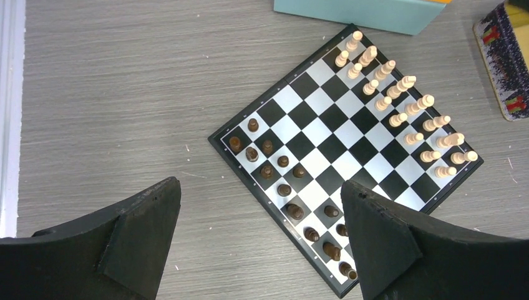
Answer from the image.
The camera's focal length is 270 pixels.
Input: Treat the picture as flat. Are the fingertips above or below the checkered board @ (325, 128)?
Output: Below.
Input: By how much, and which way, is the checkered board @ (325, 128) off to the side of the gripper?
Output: 9.0 cm to the right.
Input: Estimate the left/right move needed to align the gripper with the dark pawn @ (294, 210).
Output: 4.2 cm to the right.
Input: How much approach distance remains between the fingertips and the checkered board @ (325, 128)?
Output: 19.0 cm.
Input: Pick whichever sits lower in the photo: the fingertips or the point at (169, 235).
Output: The point at (169, 235).
